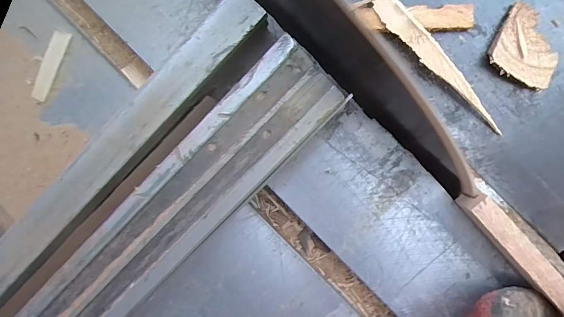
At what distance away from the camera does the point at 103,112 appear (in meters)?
0.270

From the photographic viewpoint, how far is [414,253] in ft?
0.827

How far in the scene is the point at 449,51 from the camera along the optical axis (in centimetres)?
24.7

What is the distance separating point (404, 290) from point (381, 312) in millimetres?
35

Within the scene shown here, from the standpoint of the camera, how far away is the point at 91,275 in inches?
8.21

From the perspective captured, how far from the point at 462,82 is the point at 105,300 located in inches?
10.44

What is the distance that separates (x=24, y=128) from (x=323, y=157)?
23.0 cm

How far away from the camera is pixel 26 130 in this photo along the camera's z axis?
10.85 inches

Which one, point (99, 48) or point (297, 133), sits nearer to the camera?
point (297, 133)

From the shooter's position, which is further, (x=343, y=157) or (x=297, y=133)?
(x=343, y=157)

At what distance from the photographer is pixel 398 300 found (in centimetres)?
25.6

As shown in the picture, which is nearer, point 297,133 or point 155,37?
point 297,133

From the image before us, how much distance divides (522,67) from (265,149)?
180 millimetres

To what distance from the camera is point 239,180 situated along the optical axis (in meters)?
0.208

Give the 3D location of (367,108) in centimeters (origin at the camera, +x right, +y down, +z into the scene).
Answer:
(6.0, -3.5, 25.1)

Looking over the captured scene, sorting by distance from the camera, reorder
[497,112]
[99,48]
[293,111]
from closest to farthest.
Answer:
[293,111], [497,112], [99,48]

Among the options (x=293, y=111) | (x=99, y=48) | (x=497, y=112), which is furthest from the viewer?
(x=99, y=48)

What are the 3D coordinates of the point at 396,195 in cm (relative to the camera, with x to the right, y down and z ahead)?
(8.0, 2.6, 25.2)

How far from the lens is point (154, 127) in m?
0.196

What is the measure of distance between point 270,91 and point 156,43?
0.115 metres

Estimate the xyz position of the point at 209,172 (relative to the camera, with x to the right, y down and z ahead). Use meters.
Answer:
(-0.041, 0.008, 0.202)

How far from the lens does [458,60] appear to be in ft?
0.811
